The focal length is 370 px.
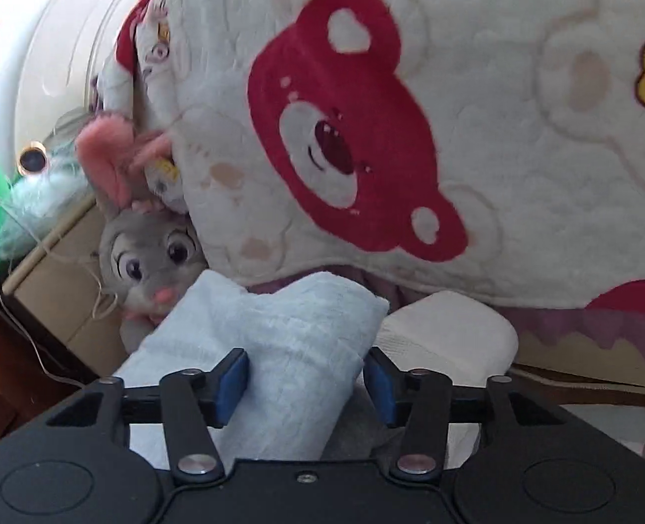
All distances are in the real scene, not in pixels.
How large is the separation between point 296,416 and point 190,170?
386 mm

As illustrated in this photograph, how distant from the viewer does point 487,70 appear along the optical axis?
0.19 meters

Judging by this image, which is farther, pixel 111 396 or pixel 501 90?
pixel 501 90

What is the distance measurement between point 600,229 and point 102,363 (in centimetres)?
78.8

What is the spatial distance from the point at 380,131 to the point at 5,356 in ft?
2.03

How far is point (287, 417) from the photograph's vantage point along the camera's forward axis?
0.11 meters

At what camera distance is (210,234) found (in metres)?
0.45

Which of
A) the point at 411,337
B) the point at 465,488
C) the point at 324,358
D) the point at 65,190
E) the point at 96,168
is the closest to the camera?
the point at 465,488

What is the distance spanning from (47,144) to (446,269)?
34.09 inches

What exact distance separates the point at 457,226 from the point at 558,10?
181mm

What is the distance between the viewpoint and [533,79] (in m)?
0.17

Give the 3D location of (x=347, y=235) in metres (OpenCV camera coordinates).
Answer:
(0.025, -0.027, 0.375)

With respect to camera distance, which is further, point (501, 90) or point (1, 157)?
point (1, 157)

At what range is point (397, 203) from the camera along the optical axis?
30.1 centimetres

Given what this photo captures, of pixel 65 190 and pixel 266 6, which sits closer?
pixel 266 6

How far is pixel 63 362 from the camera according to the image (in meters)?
0.58

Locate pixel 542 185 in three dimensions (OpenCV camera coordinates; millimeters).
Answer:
(149, -52, 214)

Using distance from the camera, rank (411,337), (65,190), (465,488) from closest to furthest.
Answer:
(465,488)
(411,337)
(65,190)

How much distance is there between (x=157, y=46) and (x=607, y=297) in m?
0.57

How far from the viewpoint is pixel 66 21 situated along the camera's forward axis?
0.64 metres

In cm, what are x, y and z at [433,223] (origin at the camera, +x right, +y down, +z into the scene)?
(9.0, -3.2, 28.9)

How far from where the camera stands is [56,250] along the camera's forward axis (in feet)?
1.74

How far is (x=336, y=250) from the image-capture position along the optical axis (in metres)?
0.41
